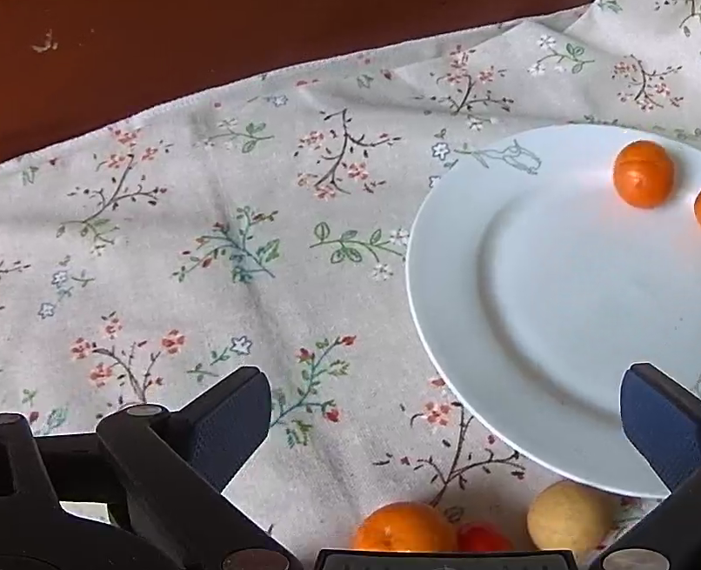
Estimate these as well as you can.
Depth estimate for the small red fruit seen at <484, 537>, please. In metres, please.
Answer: 0.20 m.
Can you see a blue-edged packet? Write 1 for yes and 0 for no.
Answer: 0
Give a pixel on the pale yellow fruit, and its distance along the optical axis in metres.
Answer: <570, 515>, 0.20 m
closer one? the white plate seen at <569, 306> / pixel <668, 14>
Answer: Going with the white plate seen at <569, 306>.
